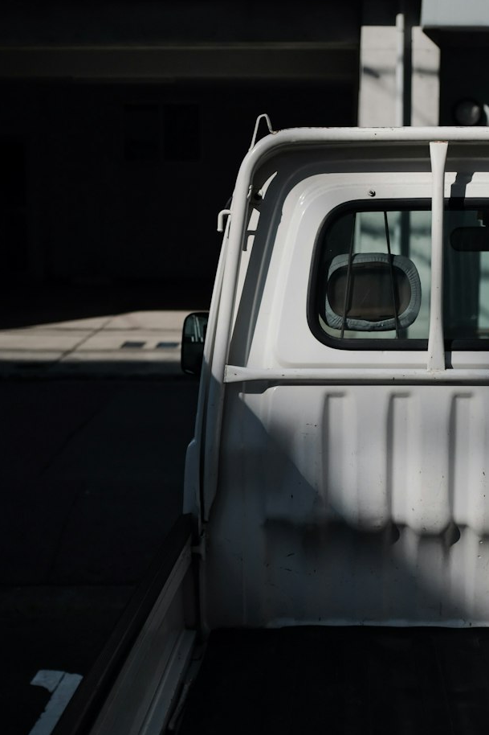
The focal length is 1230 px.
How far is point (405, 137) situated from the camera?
12.7ft

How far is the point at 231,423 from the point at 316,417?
0.90 feet

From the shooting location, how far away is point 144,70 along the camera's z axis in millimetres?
15874

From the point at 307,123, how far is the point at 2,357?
1047cm

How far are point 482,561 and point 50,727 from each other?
7.63ft

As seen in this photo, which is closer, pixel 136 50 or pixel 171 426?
pixel 171 426

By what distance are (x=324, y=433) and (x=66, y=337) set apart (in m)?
13.1

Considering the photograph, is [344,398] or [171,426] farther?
[171,426]

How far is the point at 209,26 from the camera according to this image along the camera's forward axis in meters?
13.2

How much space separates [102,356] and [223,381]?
10931 mm

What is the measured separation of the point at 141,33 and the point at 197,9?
25.7 inches

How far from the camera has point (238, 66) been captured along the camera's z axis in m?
15.2

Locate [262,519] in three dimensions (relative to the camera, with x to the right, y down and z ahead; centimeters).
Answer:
(6, 50, 400)

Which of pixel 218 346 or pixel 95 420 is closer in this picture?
pixel 218 346

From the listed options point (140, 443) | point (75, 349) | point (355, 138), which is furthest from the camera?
point (75, 349)

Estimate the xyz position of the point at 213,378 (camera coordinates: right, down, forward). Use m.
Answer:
(-0.10, 0.04, 3.98)

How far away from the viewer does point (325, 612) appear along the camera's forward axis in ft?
13.3

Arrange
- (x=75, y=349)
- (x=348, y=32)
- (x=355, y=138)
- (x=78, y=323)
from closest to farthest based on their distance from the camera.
1. (x=355, y=138)
2. (x=348, y=32)
3. (x=75, y=349)
4. (x=78, y=323)

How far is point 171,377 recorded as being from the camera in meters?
13.5

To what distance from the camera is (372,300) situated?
4.06m

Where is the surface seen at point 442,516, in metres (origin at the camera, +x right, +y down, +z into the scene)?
(0.64, 0.48, 3.96)

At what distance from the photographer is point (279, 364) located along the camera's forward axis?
4000mm

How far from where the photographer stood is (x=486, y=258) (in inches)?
474
